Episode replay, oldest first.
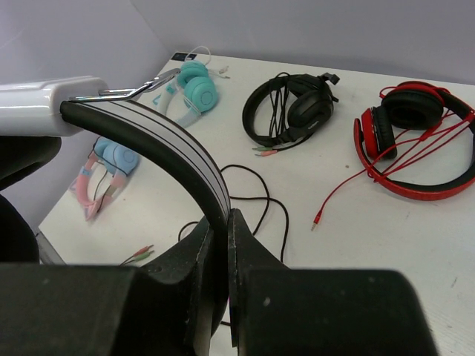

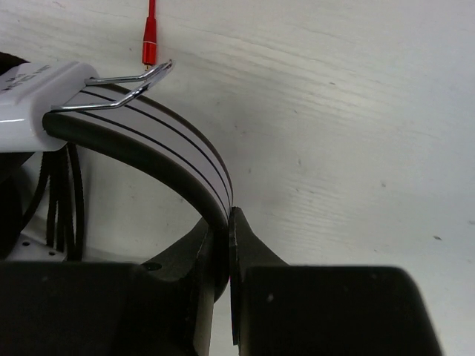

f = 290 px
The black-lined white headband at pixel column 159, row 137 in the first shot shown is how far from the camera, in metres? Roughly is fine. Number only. 0.10
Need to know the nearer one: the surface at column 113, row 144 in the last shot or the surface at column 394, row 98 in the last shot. surface at column 113, row 144 in the last shot
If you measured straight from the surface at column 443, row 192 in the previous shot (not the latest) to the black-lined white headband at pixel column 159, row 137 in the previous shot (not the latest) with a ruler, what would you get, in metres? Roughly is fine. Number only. 0.43
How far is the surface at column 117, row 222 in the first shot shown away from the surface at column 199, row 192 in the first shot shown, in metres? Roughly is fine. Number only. 0.66
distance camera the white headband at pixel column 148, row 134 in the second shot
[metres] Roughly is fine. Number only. 0.10
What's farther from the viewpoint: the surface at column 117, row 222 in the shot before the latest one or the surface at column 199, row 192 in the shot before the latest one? surface at column 117, row 222 in the shot before the latest one
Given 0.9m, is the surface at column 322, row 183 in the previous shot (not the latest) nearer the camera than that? Yep
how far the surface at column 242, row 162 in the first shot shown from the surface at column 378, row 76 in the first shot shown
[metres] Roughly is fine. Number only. 0.32
